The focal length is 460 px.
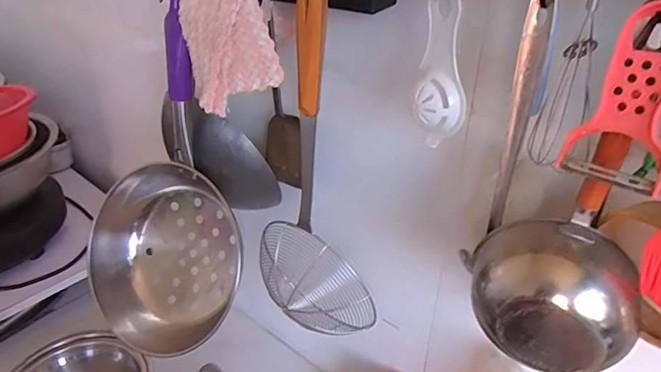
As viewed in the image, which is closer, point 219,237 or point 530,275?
point 530,275

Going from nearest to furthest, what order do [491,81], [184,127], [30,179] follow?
[491,81] < [184,127] < [30,179]

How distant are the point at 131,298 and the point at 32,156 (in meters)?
0.355

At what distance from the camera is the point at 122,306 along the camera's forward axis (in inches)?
21.04

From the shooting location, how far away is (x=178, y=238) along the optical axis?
60.0cm

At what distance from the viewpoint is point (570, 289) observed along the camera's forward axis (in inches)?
12.25

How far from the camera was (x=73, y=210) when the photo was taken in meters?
0.924

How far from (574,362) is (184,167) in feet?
1.374

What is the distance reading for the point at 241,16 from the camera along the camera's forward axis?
39.2cm

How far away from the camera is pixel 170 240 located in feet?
1.973

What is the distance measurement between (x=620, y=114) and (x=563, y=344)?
5.75 inches

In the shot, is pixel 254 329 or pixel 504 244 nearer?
pixel 504 244

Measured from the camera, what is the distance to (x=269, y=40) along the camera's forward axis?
404 millimetres

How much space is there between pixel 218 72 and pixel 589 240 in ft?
1.048

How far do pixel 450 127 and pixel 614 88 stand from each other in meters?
0.114

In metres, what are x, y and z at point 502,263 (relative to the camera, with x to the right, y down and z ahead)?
(0.117, 0.053, 0.322)

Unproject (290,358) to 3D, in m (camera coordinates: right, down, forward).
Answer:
(-0.069, 0.291, 0.788)

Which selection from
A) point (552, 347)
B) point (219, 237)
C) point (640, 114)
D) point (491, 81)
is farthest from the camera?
point (219, 237)

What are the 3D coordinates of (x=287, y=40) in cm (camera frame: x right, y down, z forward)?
(-4.6, -15.2, 47.5)

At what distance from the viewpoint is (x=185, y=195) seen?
580 millimetres

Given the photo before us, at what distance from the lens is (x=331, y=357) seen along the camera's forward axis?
30.35 inches

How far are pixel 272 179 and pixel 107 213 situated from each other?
0.214 metres
